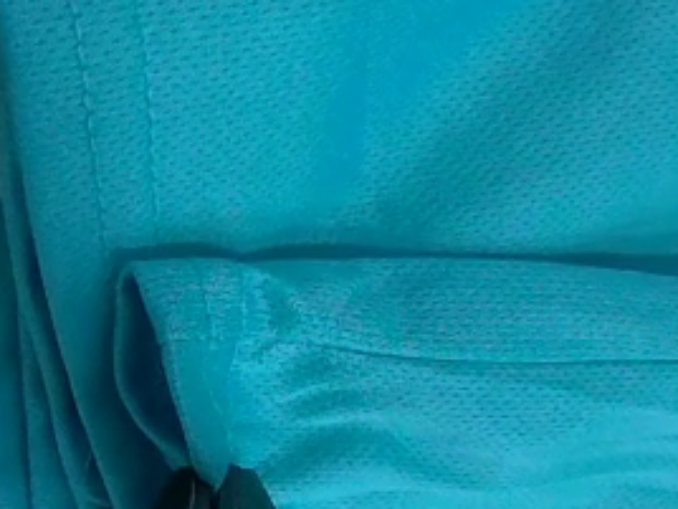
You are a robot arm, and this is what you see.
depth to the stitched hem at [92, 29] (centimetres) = 12
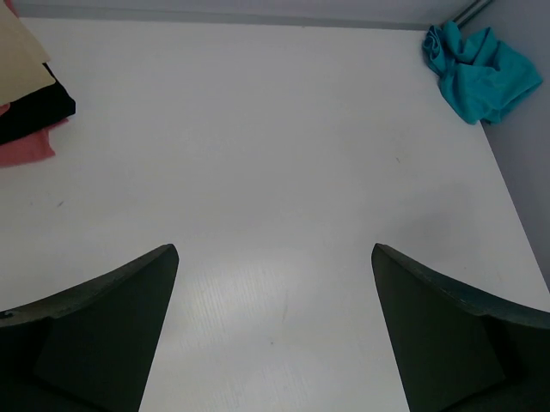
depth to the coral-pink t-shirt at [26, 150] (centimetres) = 38
